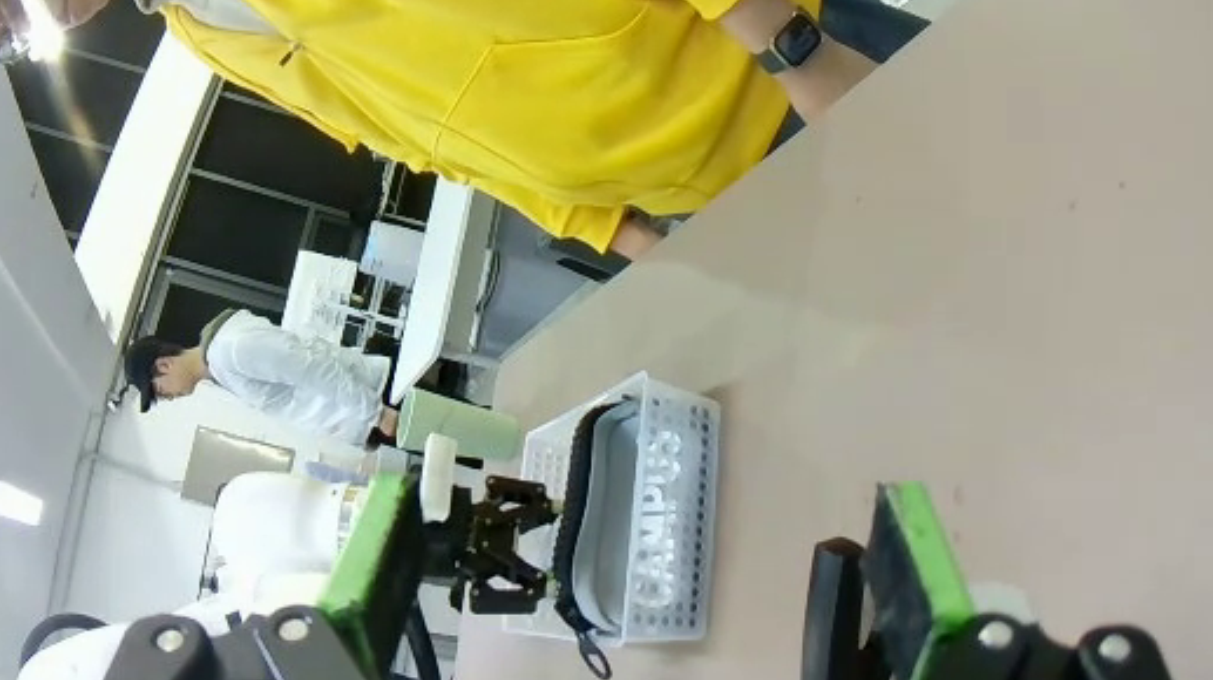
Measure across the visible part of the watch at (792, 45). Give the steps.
True span ≈ 5.7 cm
Endpoints: (770, 72), (813, 22)
Span in pixels = √((813 - 770)² + (72 - 22)²) = 66 px
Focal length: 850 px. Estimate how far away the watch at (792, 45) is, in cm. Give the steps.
Depth = focal length × true span / span in pixels = 850 × 5.7 / 66 = 73.4 cm
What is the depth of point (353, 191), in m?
5.914
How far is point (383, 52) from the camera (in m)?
0.740
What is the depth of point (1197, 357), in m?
0.296
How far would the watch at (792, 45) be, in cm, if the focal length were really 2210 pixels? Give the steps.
Depth = focal length × true span / span in pixels = 2210 × 5.7 / 66 = 190.9 cm
